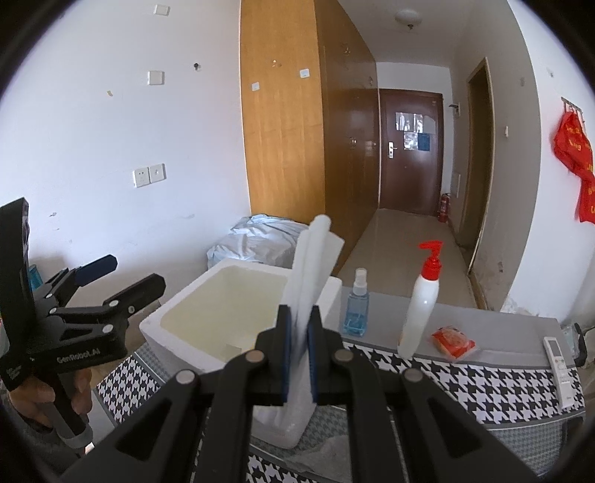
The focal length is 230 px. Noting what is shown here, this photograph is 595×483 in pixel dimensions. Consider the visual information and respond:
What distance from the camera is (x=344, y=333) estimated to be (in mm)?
392

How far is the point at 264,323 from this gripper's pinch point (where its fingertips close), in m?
0.207

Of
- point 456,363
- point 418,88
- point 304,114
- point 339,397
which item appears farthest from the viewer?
point 418,88

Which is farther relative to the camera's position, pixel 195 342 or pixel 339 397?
pixel 195 342

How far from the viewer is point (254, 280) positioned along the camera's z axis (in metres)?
0.303

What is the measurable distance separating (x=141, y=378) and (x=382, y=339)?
0.440m

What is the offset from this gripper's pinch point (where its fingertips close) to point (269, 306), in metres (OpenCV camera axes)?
(-0.040, 0.037, 0.175)

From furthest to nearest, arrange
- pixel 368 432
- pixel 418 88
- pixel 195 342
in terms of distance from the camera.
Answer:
pixel 418 88 → pixel 195 342 → pixel 368 432

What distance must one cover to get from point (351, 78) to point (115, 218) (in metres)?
1.993

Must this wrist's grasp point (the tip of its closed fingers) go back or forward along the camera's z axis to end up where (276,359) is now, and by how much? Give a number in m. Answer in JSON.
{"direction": "back", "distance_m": 0.053}

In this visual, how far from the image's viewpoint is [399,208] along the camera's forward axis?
11.331ft

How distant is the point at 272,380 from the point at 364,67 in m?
2.909

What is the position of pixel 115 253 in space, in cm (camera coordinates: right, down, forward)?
(-83.8, 0.5, 80.0)

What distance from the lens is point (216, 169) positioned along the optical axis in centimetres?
127.8

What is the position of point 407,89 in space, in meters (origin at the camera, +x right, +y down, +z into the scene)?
(1.692, -2.513, 2.532)

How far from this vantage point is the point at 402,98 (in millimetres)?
2638

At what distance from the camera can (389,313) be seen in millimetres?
423

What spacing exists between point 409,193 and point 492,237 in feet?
7.184

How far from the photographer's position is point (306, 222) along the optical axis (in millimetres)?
1497

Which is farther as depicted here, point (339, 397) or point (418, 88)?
point (418, 88)

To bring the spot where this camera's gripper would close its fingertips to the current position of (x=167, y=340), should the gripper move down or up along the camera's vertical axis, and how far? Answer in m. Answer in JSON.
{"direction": "down", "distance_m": 0.047}

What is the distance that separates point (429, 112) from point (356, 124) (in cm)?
190.0

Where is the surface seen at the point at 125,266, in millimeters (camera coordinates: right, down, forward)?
(-821, 68, 861)

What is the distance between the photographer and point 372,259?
2131 mm

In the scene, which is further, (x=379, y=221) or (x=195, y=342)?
(x=379, y=221)

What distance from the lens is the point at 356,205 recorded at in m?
2.147

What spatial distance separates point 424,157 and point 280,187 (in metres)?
2.741
